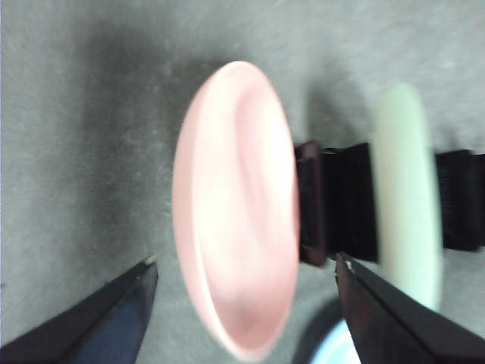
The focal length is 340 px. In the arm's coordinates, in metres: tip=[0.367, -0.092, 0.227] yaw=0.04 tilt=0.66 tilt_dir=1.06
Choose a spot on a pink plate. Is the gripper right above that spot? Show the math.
Pink plate: at (236, 205)
Going straight down, the gripper lands at: (166, 256)
Error right in the picture: about 0.041 m
Error up in the picture: about 0.038 m
Picture right, in the arm's axes = (cos(yaw), sin(yaw)) = (cos(0.04), sin(0.04)) = (0.999, 0.040)
Picture up, in the arm's axes = (-sin(yaw), cos(yaw)) = (-0.040, 0.999)
Move = error right * picture right + error up * picture up = 0.041 * (0.999, 0.040) + 0.038 * (-0.040, 0.999) = (0.039, 0.040) m
New position = tip + move = (0.367, -0.092) + (0.039, 0.040) = (0.406, -0.052) m
Length of the move = sqrt(0.039^2 + 0.040^2) = 0.056 m
Lined up (within 0.02 m)? 0.056 >= 0.02, so no
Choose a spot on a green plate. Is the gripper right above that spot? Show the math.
Green plate: at (405, 190)
Going straight down, the gripper lands at: (166, 256)
Error right in the picture: about 0.121 m
Error up in the picture: about 0.040 m
Picture right, in the arm's axes = (cos(yaw), sin(yaw)) = (cos(0.04), sin(0.04)) = (0.999, 0.040)
Picture up, in the arm's axes = (-sin(yaw), cos(yaw)) = (-0.040, 0.999)
Move = error right * picture right + error up * picture up = 0.121 * (0.999, 0.040) + 0.040 * (-0.040, 0.999) = (0.119, 0.045) m
New position = tip + move = (0.367, -0.092) + (0.119, 0.045) = (0.486, -0.047) m
Length of the move = sqrt(0.119^2 + 0.045^2) = 0.127 m
Lined up (within 0.02 m)? 0.127 >= 0.02, so no
